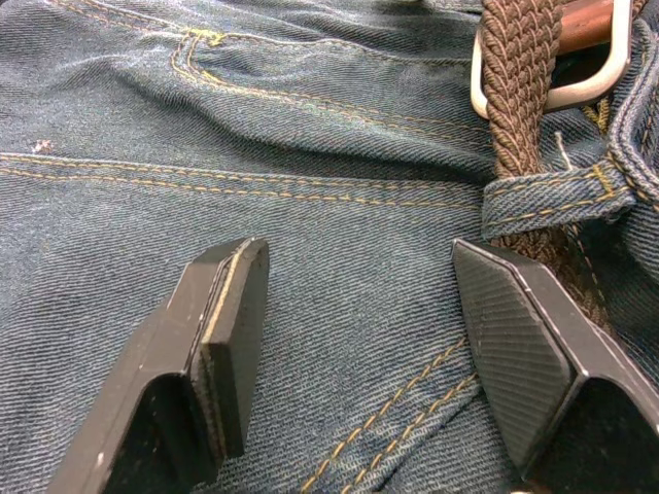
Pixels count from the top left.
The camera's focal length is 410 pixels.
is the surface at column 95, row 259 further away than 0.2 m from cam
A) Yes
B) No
B)
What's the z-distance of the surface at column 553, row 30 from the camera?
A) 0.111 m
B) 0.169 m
A)
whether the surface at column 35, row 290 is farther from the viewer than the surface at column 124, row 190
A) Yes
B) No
B)
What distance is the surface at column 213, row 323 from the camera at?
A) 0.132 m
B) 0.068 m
B)
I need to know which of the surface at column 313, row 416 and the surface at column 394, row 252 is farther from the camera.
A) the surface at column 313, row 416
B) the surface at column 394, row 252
B)
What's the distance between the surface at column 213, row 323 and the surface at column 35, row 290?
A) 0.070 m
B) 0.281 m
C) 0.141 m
A)
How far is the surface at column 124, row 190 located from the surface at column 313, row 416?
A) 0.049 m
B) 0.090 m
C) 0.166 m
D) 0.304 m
B)
